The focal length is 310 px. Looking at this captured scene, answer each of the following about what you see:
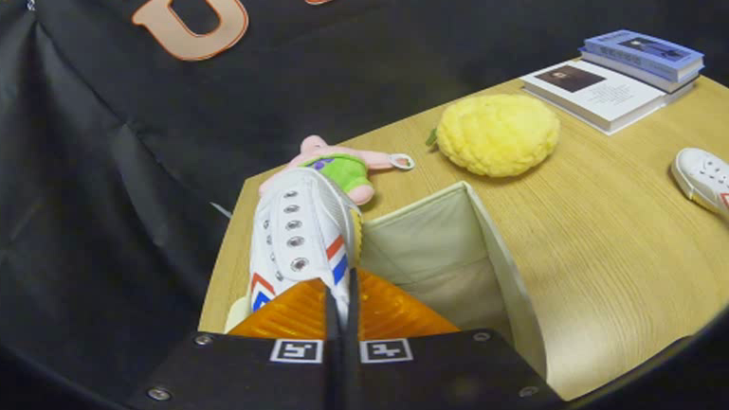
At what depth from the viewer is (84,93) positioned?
0.572 meters

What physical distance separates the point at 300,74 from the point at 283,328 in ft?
2.479

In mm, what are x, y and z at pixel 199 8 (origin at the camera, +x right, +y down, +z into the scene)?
(-411, -548, 541)

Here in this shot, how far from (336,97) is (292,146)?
21.5 centimetres

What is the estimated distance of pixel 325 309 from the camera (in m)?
0.111

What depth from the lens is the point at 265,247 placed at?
15.7 centimetres

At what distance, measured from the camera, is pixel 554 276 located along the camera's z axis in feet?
0.902

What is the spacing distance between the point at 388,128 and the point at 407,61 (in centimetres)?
22.0

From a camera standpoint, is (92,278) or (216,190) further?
(216,190)

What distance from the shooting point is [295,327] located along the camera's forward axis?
0.097 metres

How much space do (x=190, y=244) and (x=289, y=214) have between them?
954 millimetres

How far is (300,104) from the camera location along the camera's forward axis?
0.770 m

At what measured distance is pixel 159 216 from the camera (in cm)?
83.4

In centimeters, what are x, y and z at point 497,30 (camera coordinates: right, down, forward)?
(35.7, -49.7, 62.6)

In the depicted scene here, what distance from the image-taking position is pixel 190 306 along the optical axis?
0.893 metres

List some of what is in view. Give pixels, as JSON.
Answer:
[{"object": "books", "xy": [613, 77]}]

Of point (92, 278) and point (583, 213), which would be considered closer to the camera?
point (583, 213)
